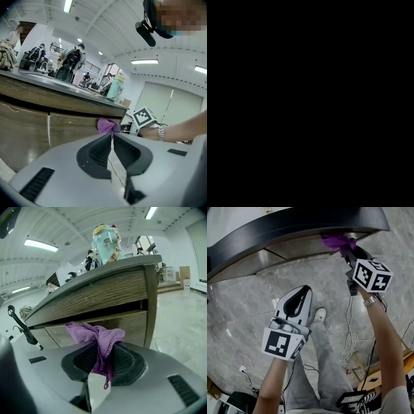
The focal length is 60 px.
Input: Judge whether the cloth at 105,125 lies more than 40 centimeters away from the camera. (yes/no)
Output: No.
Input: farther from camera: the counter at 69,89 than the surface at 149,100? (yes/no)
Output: No.
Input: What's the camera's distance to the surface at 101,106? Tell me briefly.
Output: About 25.7 centimeters.
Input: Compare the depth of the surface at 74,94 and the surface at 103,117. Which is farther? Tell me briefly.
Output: The surface at 103,117 is the farther one.
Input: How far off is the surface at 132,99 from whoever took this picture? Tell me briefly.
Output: Close to 365.5 centimeters.
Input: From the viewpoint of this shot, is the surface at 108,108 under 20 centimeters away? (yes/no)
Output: No.
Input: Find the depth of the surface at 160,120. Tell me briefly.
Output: 231.9 centimeters, roughly.
